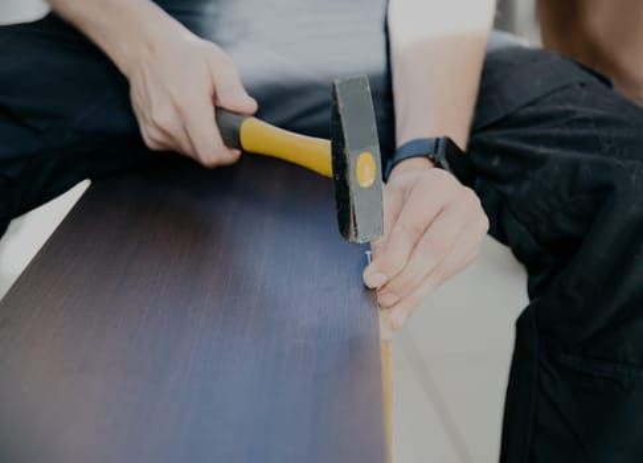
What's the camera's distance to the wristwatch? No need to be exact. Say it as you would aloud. eighty-three centimetres
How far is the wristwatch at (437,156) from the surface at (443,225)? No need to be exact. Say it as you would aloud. nine centimetres
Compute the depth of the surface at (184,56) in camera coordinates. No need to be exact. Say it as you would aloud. eighty-three centimetres
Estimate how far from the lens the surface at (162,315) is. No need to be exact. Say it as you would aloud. seventy-three centimetres
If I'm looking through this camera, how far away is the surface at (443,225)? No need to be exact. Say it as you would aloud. seventy-five centimetres
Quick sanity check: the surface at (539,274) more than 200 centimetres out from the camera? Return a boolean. false
